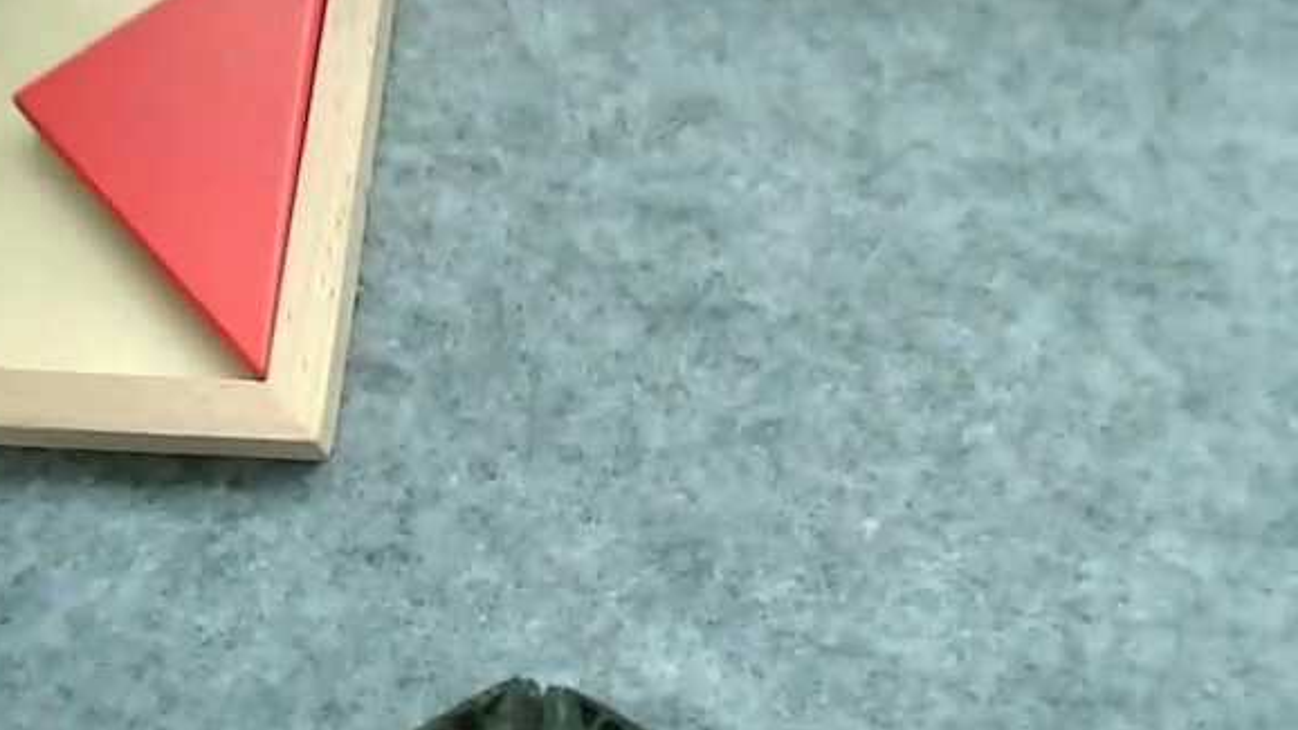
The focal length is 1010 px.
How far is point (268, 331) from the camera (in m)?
0.16
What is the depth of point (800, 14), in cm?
18.9
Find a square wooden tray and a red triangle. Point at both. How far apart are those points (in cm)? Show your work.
Square wooden tray: at (19, 320), depth ≈ 16.6 cm
Red triangle: at (178, 113), depth ≈ 16.8 cm
Offset in the image plane ≈ 4.3 cm
Depth offset = 16.8 − 16.6 = 0.2 cm
Straight-line distance = √(offset in the image plane² + depth offset²) = √(4.3² + 0.2²) = 4.3 cm
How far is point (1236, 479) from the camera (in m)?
0.16
